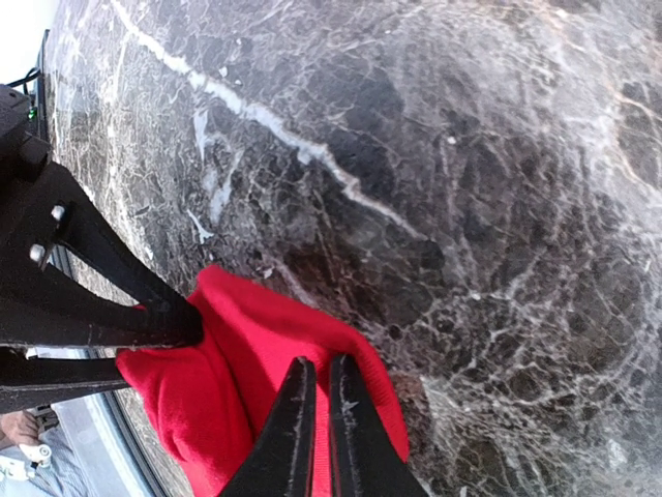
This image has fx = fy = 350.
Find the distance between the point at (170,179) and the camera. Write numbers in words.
Five inches.
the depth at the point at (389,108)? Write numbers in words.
Three inches.
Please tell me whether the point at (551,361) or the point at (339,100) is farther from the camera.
The point at (339,100).
